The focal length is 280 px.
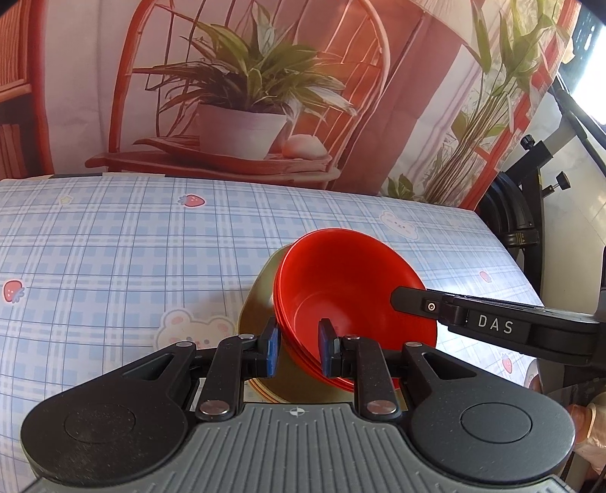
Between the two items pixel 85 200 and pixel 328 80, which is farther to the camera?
pixel 328 80

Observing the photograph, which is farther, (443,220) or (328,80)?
(443,220)

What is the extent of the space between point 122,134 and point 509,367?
25.88 inches

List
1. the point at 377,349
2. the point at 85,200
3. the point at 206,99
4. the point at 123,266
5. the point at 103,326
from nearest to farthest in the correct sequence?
the point at 377,349 < the point at 103,326 < the point at 123,266 < the point at 85,200 < the point at 206,99

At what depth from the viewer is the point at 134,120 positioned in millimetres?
338

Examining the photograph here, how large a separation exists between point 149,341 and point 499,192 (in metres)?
0.994

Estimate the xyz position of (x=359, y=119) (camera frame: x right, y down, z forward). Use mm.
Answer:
(111, -245, 458)

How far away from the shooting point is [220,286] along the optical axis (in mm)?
249

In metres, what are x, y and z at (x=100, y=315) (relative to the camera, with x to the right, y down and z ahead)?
(-0.163, 0.049, 0.189)

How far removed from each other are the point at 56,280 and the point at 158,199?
153 mm

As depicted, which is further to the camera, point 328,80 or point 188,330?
point 328,80

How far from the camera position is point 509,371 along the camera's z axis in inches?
10.91

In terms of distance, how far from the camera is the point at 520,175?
0.668 m

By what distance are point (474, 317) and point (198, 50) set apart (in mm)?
416

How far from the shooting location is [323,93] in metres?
0.396

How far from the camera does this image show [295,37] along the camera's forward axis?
31.0cm

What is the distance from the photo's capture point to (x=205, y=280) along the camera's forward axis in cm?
24.8

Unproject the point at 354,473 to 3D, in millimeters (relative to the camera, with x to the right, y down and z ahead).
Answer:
(10, 40, 40)

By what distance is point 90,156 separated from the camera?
0.348 meters

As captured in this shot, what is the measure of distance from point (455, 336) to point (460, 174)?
50.2 cm

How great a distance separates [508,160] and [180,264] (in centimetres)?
98.4

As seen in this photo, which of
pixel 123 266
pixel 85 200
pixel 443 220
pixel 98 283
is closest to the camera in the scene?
pixel 98 283

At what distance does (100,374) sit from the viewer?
0.159 meters
